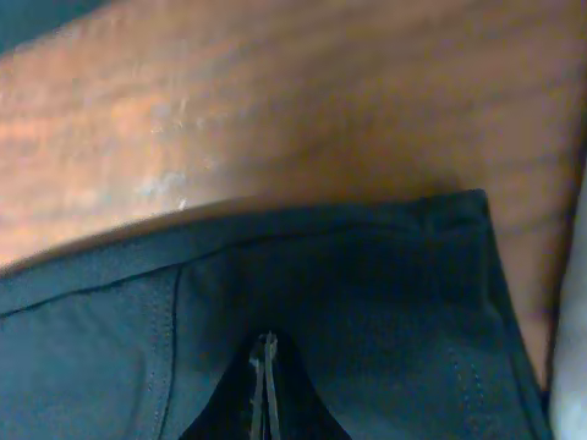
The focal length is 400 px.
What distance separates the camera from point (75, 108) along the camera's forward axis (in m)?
0.089

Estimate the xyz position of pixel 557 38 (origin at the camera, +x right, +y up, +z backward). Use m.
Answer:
(0.051, 0.035, -0.080)

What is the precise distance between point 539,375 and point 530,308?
16mm

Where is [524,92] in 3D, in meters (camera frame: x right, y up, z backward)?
(0.046, 0.026, -0.082)

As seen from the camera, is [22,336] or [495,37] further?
[22,336]

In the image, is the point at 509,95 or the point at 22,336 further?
the point at 22,336

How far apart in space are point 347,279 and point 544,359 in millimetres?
47

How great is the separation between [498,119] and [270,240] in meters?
0.054

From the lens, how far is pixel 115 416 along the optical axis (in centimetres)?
10.7

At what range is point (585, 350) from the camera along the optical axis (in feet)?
0.280

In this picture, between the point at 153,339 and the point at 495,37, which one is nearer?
the point at 495,37

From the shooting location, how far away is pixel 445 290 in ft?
0.296

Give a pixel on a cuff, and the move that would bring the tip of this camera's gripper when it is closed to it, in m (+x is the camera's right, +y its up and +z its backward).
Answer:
(366, 281), offset (0.024, 0.020, 0.002)

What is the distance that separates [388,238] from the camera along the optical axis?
0.292ft

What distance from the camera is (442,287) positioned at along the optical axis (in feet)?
0.296

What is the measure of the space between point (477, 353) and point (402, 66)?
2.55 inches

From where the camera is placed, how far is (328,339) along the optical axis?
3.78 inches

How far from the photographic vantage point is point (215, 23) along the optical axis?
0.083 meters
